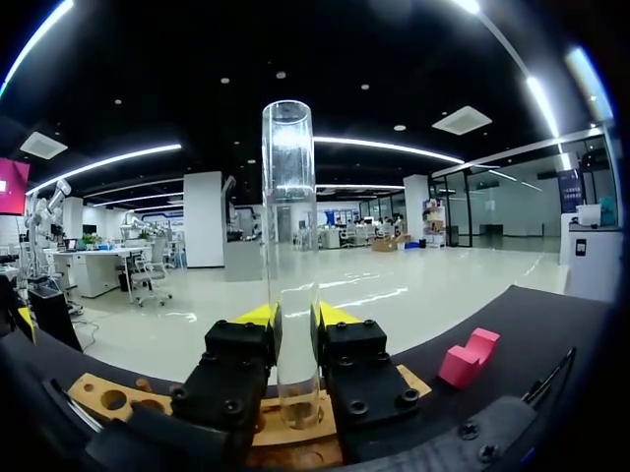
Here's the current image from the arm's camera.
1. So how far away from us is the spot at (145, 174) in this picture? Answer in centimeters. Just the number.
421.9
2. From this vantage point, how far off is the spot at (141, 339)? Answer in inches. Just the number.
50.8
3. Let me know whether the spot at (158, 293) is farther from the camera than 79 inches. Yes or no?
Yes
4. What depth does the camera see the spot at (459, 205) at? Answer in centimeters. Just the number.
453.2
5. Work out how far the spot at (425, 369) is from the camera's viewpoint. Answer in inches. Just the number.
7.1
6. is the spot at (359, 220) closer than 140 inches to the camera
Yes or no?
No
